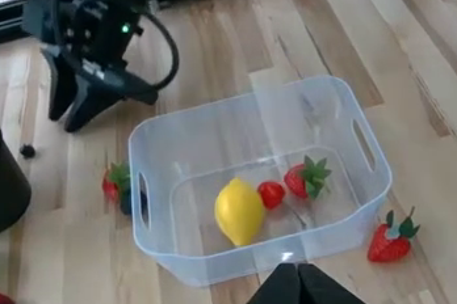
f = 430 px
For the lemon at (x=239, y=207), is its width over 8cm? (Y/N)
N

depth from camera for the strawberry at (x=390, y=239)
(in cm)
Roughly 34.8cm.

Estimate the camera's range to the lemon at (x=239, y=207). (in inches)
13.7in.

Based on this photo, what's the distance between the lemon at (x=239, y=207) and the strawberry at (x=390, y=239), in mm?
I get 126mm.

